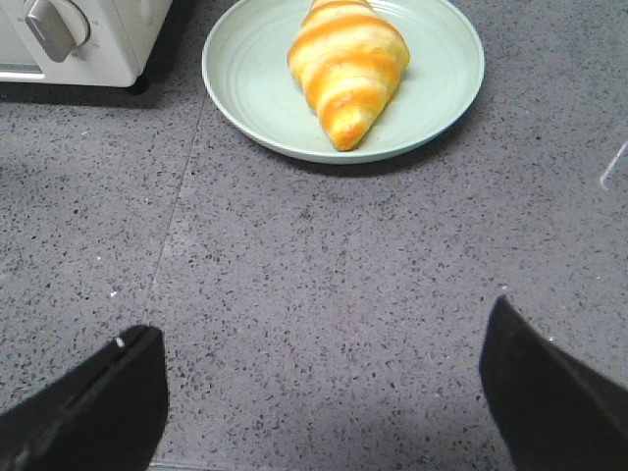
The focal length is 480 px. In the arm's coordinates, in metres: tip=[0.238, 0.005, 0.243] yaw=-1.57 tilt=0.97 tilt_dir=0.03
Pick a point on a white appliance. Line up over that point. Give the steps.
White appliance: pixel (55, 41)
Spot straight below the gripper: (336, 458)
Error right in the picture ≈ -0.155 m
Error up in the picture ≈ 0.211 m
Picture right, in the arm's axes = (cos(yaw), sin(yaw)) = (cos(-1.57), sin(-1.57)) = (0.001, -1.000)
Picture up, in the arm's axes = (-sin(yaw), cos(yaw)) = (1.000, 0.001)
Move = error right × picture right + error up × picture up = -0.155 × (0.001, -1.000) + 0.211 × (1.000, 0.001) = (0.211, 0.155) m
Target = tip + move = (0.238, 0.005) + (0.211, 0.155) = (0.449, 0.160) m
Length of the move = √(0.211² + 0.155²) = 0.262 m
Already lined up (within 0.02 m)? 0.262 ≥ 0.02, so no
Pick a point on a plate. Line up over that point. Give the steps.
Plate: pixel (251, 85)
Spot straight below the gripper: (336, 458)
Error right in the picture ≈ -0.054 m
Error up in the picture ≈ 0.252 m
Picture right, in the arm's axes = (cos(yaw), sin(yaw)) = (cos(-1.57), sin(-1.57)) = (0.001, -1.000)
Picture up, in the arm's axes = (-sin(yaw), cos(yaw)) = (1.000, 0.001)
Move = error right × picture right + error up × picture up = -0.054 × (0.001, -1.000) + 0.252 × (1.000, 0.001) = (0.252, 0.054) m
Target = tip + move = (0.238, 0.005) + (0.252, 0.054) = (0.490, 0.059) m
Length of the move = √(0.252² + 0.054²) = 0.258 m
Already lined up (within 0.02 m)? 0.258 ≥ 0.02, so no
